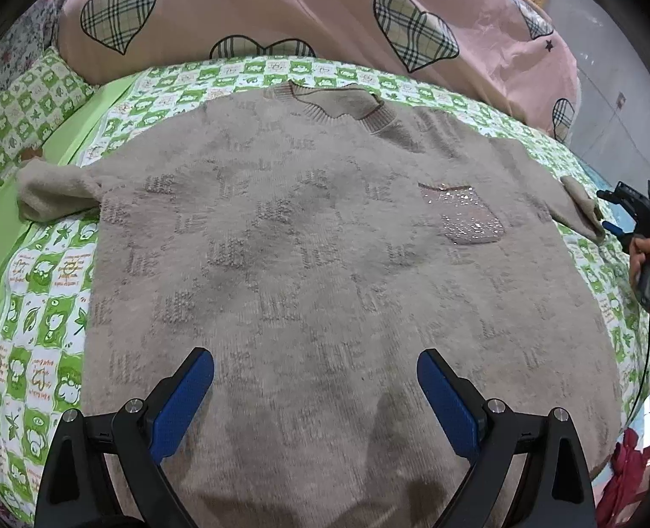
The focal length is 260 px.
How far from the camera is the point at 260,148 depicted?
240 mm

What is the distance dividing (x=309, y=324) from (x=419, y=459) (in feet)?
0.346

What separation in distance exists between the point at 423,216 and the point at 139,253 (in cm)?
23.9

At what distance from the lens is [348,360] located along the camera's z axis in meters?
0.144

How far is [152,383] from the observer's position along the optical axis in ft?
0.366

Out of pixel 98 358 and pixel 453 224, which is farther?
pixel 453 224

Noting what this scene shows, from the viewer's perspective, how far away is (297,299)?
0.161 metres

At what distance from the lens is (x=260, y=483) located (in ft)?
0.311

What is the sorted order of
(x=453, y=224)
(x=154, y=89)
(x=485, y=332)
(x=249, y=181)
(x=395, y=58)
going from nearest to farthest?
(x=485, y=332) < (x=249, y=181) < (x=453, y=224) < (x=154, y=89) < (x=395, y=58)

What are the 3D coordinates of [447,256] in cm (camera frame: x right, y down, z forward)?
(10.4, -0.7, 20.7)

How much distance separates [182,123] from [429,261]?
0.318 m

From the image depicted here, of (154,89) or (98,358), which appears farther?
(154,89)

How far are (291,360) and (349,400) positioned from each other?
39 millimetres

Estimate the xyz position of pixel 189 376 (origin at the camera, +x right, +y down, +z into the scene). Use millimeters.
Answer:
(-52, 43, 85)

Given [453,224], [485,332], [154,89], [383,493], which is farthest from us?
[154,89]

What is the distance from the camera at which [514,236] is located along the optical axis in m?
0.228

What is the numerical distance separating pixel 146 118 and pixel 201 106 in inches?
3.60

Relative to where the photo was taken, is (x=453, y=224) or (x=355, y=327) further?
(x=453, y=224)

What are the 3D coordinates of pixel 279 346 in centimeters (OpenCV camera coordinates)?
(-2.5, 4.7, 14.2)

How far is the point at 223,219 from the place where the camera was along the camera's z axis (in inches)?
7.13

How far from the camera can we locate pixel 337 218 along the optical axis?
206 millimetres

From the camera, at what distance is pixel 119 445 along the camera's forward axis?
42 millimetres

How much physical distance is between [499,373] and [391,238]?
135 mm
